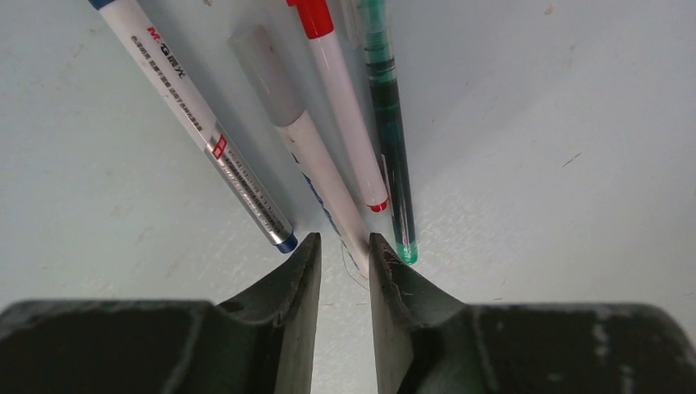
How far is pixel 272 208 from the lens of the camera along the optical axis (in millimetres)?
136

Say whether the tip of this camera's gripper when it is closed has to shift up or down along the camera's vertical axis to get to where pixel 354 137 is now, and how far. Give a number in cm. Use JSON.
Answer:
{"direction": "up", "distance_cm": 4.0}

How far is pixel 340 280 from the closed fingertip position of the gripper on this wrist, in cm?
3.4

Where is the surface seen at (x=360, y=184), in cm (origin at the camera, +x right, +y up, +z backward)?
(0.4, 0.5, -14.1)

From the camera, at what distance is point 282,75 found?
0.376 feet

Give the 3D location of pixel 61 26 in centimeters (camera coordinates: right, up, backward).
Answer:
(-8.4, 4.9, -10.1)

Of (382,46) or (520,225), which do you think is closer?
(382,46)

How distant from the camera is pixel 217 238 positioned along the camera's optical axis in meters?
0.148

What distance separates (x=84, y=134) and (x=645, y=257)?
11.46 inches

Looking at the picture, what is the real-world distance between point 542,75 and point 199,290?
0.566 feet

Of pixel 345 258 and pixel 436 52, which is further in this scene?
pixel 345 258

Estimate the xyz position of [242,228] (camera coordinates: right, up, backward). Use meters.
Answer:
(-0.045, -0.013, -0.148)

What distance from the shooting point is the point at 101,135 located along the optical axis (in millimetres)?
118

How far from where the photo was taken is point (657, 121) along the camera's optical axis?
0.161 meters

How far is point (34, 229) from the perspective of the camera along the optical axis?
13.1cm

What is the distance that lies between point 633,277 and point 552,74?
164 millimetres

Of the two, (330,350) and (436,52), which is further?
(330,350)

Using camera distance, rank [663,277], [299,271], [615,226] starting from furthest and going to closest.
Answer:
[663,277], [615,226], [299,271]

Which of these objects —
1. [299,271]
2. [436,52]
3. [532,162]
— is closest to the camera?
[299,271]

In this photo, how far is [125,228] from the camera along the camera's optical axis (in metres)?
0.138

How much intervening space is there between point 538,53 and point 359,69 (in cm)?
7.0

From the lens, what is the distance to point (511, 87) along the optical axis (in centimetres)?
13.8

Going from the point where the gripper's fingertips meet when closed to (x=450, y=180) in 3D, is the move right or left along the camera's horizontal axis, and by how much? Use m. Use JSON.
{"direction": "right", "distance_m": 0.046}

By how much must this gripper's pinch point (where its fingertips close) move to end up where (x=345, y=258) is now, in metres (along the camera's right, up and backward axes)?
(0.000, -0.011, -0.018)

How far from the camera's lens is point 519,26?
126 mm

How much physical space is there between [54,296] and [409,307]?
6.22 inches
